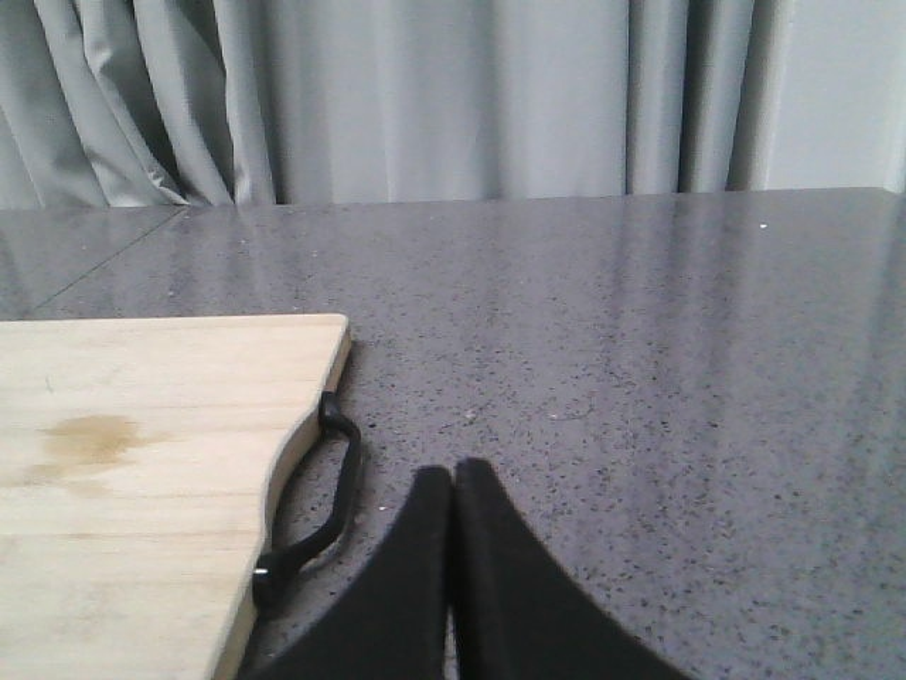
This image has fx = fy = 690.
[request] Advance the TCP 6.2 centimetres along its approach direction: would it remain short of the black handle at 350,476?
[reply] yep
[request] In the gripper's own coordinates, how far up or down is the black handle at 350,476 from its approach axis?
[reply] 7.2 centimetres down
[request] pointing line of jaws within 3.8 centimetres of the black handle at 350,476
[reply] nope
